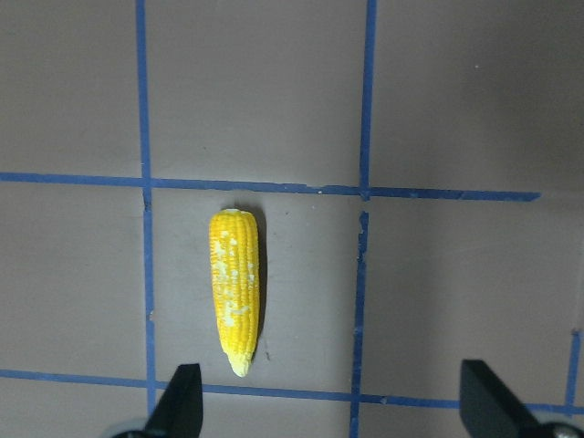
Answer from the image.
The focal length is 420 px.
What is the depth value of point (74, 173)?
A. 1021 millimetres B. 487 millimetres C. 4476 millimetres D. 2137 millimetres
B
need distance point (458, 67) to point (5, 303)
A. 269 millimetres B. 590 millimetres
B
Camera-to-point (410, 195) range?
A. 459 millimetres B. 1099 millimetres C. 710 millimetres
A
How far away does point (242, 39) sit from the point where this was shot?
A. 451 millimetres B. 2369 millimetres C. 1363 millimetres D. 784 millimetres
A
Distance from camera to point (458, 67): does it exceed 900 millimetres?
A. No B. Yes
A
Depth of point (469, 170) from the viewer?
A. 141 millimetres B. 208 millimetres C. 450 millimetres D. 306 millimetres
C
Please report the distance between the lens and point (351, 422).
A. 501 millimetres B. 891 millimetres
A
Can you tell how far point (5, 303) is from the camera?
A. 323 millimetres B. 516 millimetres C. 201 millimetres D. 126 millimetres
B
